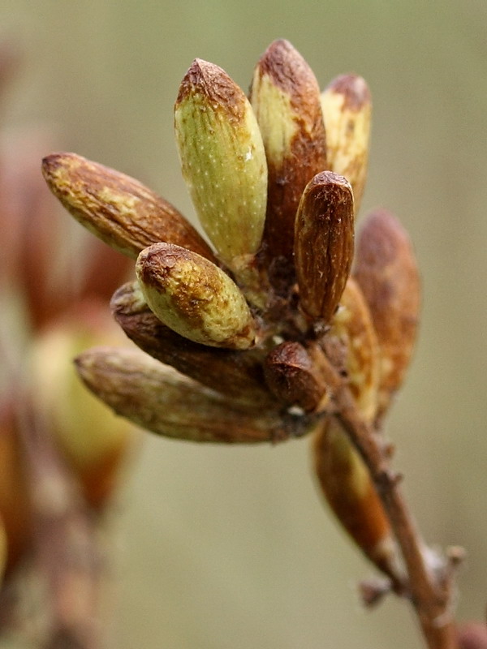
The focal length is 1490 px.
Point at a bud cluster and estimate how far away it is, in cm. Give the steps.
Pixel: (258, 276)
Opposite edges: (213, 65), (392, 576)
Size in pixels = √((392 − 213)² + (576 − 65)²) = 541 px
Real size ≈ 3.0 cm
Depth = focal length × real size ÷ size in pixels = 1490 × 3.0 ÷ 541 = 8.3 cm
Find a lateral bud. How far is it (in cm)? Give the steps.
Pixel: (221, 162)
Opposite edges: (200, 60), (244, 272)
Size in pixels = √((244 − 200)² + (272 − 60)²) = 217 px
Real size ≈ 1.2 cm
Depth = focal length × real size ÷ size in pixels = 1490 × 1.2 ÷ 217 = 8.2 cm
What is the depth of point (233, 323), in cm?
8.0
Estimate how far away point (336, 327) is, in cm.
8.5
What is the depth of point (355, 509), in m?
0.09
